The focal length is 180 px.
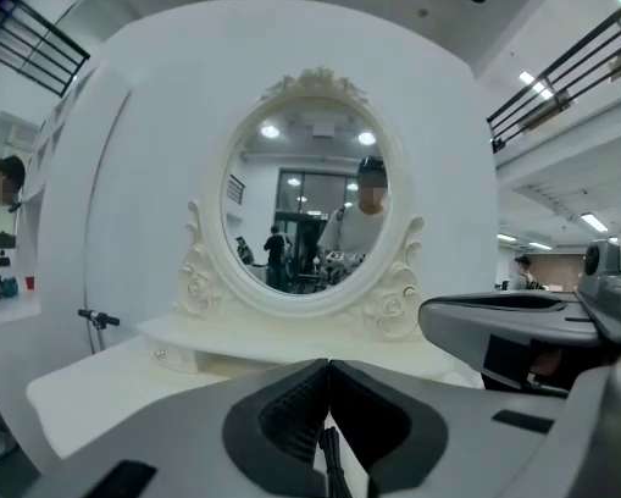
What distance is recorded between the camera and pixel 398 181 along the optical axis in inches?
16.46

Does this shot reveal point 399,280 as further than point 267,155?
No

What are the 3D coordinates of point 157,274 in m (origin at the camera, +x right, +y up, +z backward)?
(-0.463, -0.065, -0.474)

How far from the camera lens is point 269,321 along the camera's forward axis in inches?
16.53

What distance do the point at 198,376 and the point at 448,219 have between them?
0.72 meters

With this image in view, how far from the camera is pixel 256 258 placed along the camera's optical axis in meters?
0.47

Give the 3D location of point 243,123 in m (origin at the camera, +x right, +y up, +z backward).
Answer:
(-0.188, 0.348, -0.457)

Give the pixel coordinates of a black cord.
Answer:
(333, 474)

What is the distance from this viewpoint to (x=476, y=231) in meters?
0.41

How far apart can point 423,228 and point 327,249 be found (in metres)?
0.25

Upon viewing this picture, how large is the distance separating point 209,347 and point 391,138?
2.095ft

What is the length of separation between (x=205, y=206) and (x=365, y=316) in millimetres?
488

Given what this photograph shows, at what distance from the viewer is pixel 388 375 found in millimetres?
77

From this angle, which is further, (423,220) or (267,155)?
(267,155)

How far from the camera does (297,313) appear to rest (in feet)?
1.34

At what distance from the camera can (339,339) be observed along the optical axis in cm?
40.2

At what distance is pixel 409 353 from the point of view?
1.131 feet
